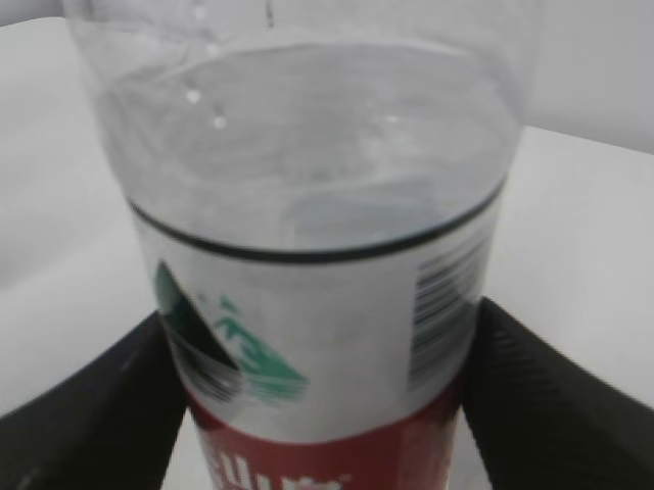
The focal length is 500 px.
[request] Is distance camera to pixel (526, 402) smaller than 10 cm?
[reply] yes
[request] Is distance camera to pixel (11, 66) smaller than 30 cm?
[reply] no
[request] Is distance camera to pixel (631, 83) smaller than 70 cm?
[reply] yes
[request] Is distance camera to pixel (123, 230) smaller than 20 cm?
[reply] no
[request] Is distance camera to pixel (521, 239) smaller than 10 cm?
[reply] no
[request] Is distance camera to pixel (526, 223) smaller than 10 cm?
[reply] no
